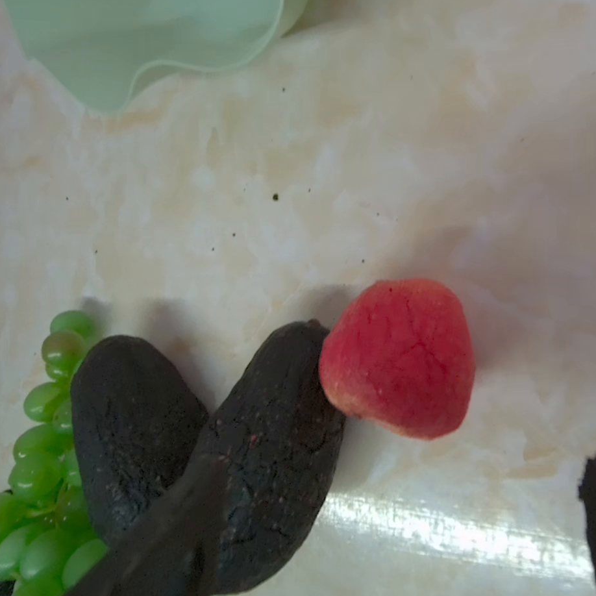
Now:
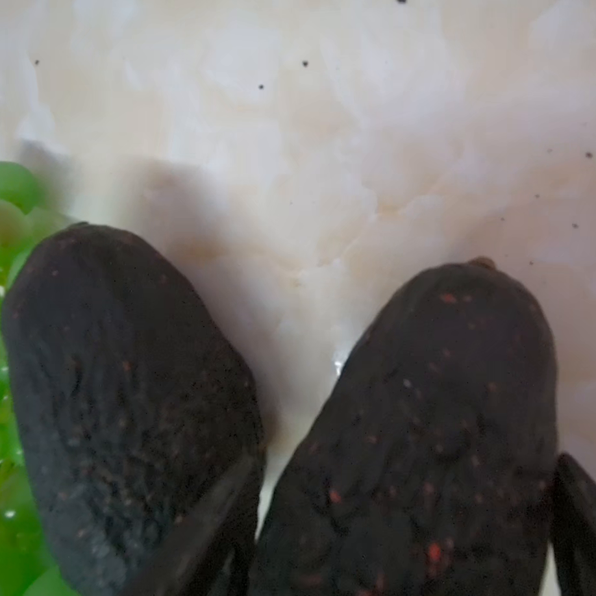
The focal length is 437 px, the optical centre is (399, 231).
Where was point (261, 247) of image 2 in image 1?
[214, 337]
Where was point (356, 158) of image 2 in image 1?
[260, 279]
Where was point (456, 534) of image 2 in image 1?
[264, 431]
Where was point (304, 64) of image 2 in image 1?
[233, 235]
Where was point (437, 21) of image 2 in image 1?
[292, 206]
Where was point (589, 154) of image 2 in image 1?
[363, 260]
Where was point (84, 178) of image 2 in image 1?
[118, 313]
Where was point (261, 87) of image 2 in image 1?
[213, 249]
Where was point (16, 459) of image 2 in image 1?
[70, 476]
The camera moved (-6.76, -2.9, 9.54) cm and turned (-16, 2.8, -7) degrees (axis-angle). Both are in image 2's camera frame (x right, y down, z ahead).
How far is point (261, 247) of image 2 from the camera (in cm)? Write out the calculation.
Same point in image 1: (214, 337)
Lens distortion: small, but non-square pixels can throw off triangulation
Estimated depth ≈ 12.9 cm
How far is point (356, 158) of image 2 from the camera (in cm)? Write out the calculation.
Same point in image 1: (260, 279)
Lens distortion: small
With the camera's turn undone = (260, 279) rotated by (16, -2.8, 7) degrees = (236, 137)
Parallax in x = 236 - 356 = -120 px
Pixels from centre = 236 - 399 = -163 px
Depth = (focal length × move right - pixels from centre × move ahead) / parallax = (437 × (-6.76) - (-163) × 9.54) / (-120) = (-2954.12 - (-1555.02)) / (-120) = -1399.1 / (-120) = 11.7 cm
